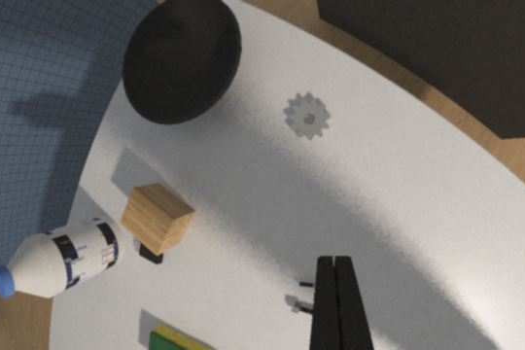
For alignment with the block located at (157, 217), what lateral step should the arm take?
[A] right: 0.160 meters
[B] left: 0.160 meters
B
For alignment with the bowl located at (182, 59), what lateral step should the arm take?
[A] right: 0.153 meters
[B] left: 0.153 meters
B
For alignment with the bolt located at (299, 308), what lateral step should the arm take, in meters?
left: 0.017 meters
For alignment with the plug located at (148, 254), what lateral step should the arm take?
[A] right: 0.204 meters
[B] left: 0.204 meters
B
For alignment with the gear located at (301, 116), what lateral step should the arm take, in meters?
left: 0.016 meters
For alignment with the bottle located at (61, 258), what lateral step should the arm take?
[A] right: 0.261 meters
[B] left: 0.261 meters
B
